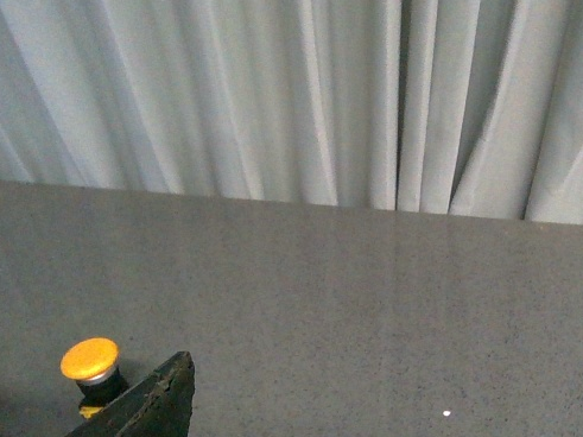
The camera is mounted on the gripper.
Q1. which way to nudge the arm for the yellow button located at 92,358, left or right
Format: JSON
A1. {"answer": "left"}

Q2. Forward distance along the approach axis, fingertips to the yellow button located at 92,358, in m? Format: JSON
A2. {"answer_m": 0.181}

